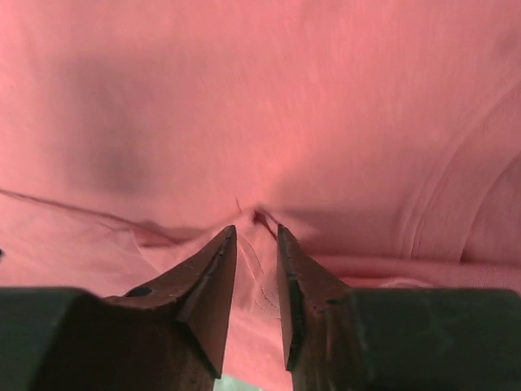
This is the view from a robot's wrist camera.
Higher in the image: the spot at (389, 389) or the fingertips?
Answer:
In the image, the fingertips appear higher than the spot at (389, 389).
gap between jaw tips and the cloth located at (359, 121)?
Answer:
It measures 0.067 m.
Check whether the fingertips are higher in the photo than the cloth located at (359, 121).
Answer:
No.
